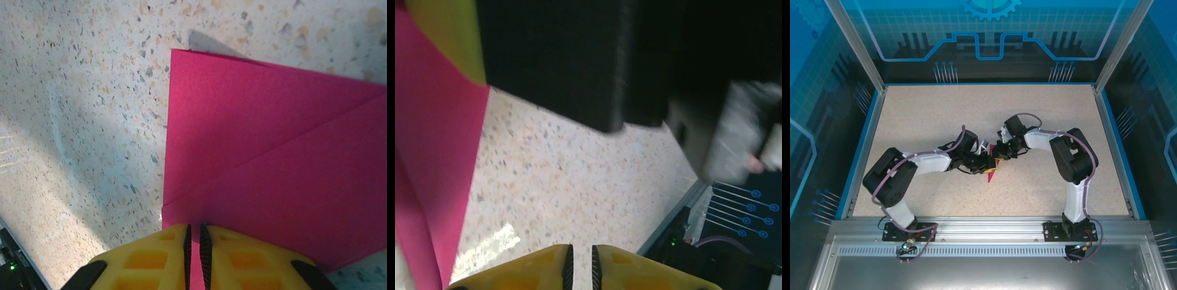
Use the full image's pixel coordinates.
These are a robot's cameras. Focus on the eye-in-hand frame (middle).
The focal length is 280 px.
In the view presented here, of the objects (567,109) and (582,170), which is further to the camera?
(582,170)

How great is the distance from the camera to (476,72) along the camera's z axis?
6.3 cm

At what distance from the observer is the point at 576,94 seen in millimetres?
63

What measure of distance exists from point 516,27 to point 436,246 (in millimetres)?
97

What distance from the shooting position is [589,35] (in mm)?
56

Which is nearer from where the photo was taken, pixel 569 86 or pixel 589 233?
pixel 569 86

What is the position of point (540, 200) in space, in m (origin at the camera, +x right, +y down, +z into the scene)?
(-0.028, 0.032, 0.160)

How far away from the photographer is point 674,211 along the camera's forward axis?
43.6 centimetres

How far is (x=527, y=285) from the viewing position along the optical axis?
0.068m

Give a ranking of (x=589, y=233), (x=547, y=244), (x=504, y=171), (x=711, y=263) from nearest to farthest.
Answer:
(x=504, y=171) < (x=547, y=244) < (x=589, y=233) < (x=711, y=263)

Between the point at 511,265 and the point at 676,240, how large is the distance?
1.261ft

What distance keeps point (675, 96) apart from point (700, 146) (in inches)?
0.69

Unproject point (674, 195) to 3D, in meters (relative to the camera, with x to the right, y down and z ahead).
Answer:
(0.122, 0.074, 0.407)

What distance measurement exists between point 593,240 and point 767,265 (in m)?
0.233

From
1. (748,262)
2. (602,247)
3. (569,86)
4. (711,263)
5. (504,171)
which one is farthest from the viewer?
(711,263)

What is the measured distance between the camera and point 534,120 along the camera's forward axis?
13.9 centimetres

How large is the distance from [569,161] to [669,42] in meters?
0.118

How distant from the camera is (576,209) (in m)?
0.195

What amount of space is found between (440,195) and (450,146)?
2.0cm

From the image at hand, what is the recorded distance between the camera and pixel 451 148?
0.107 m

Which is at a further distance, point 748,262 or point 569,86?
point 748,262

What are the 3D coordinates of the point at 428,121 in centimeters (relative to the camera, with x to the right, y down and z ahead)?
(-5.6, -0.8, 9.7)

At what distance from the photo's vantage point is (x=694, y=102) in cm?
6.7
